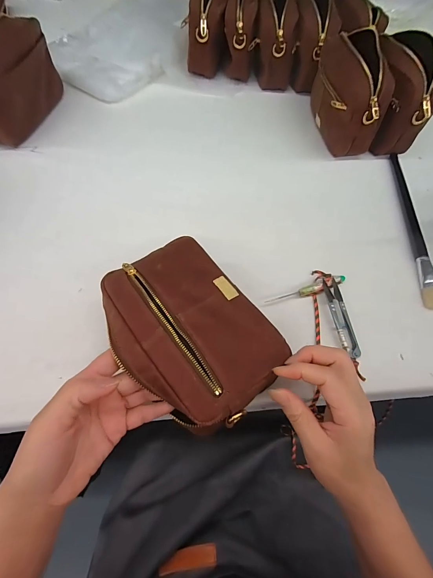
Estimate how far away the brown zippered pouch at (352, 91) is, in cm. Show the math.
Opposite edges: (356, 29), (356, 155)
Physical size parallel to the image plane ≈ 21.4 cm
Size in the image = 155 - 29 = 126 px
Focal length ≈ 280 px
Depth = focal length × physical size / size in the image = 280 × 21.4 / 126 = 47.6 cm
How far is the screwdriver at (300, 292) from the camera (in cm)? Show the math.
Opposite edges: (268, 304), (336, 275)
Physical size parallel to the image plane ≈ 9.5 cm
Size in the image = √((336 - 268)² + (304 - 275)²) = 74 px
Depth = focal length × physical size / size in the image = 280 × 9.5 / 74 = 35.9 cm
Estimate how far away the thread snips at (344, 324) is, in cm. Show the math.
Opposite edges: (330, 277), (356, 360)
Physical size parallel to the image plane ≈ 10.7 cm
Size in the image = √((356 - 330)² + (360 - 277)²) = 87 px
Depth = focal length × physical size / size in the image = 280 × 10.7 / 87 = 34.4 cm
